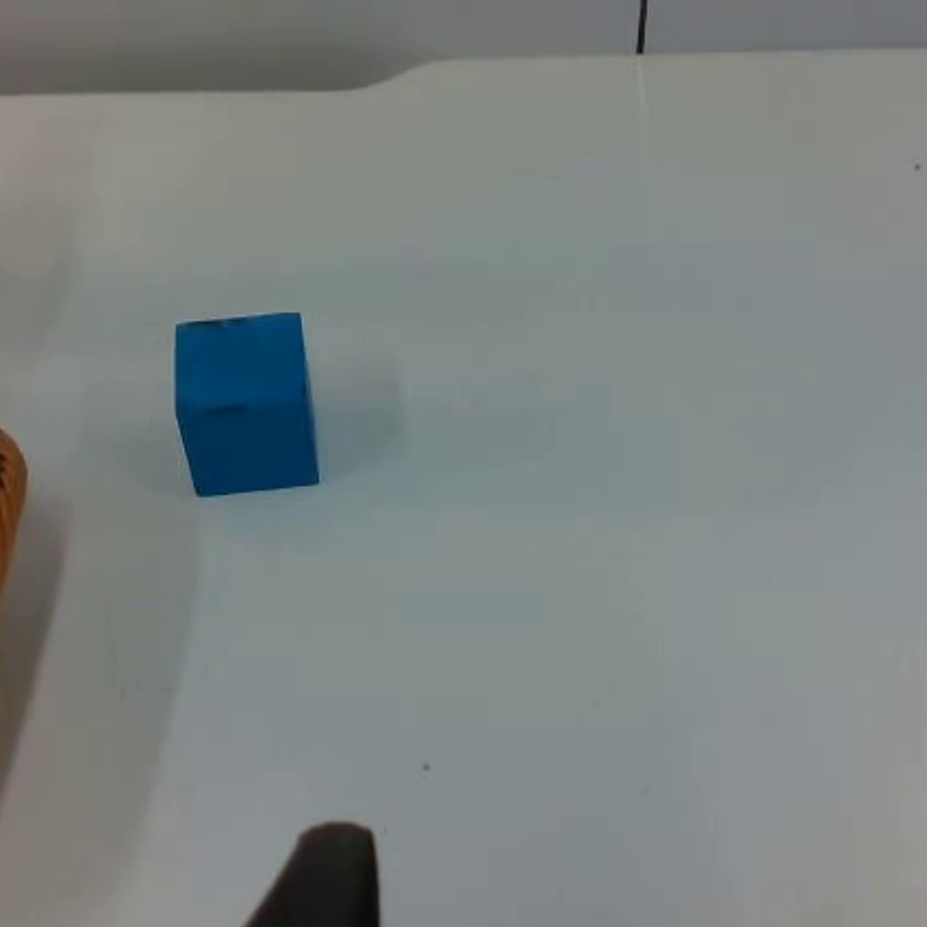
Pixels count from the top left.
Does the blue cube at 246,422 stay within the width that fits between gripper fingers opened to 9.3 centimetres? yes
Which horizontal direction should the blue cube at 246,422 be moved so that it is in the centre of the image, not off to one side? right
